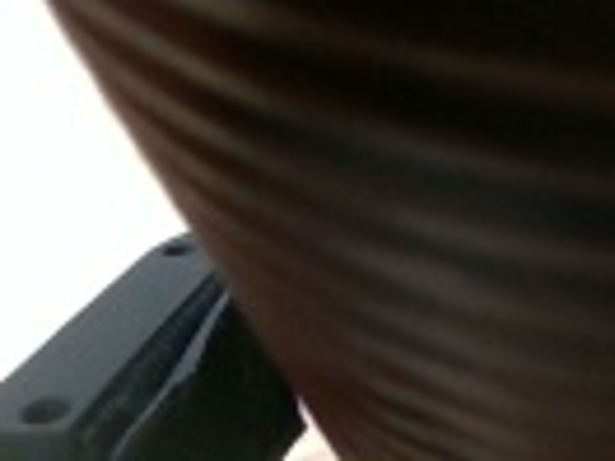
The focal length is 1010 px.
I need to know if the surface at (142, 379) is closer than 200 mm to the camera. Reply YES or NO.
YES
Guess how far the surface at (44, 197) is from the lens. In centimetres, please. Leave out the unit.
17.4
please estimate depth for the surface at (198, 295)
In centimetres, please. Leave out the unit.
8.5
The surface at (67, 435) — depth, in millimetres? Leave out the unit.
69
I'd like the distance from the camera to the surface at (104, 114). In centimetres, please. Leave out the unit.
18.5
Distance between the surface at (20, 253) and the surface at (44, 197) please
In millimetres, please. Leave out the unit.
11
